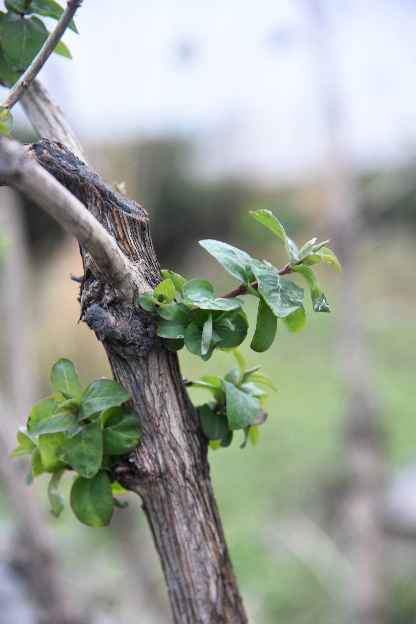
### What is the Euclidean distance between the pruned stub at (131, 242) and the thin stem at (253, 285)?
Approximately 6.0cm.

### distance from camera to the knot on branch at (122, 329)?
Approximately 34.9cm.

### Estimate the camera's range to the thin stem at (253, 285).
Approximately 35.6cm.

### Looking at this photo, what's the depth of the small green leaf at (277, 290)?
Approximately 34.5cm.

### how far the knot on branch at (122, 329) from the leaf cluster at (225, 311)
Approximately 4.8cm.

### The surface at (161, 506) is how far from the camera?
Approximately 38.9cm.

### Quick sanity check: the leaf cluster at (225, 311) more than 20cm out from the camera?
Yep.

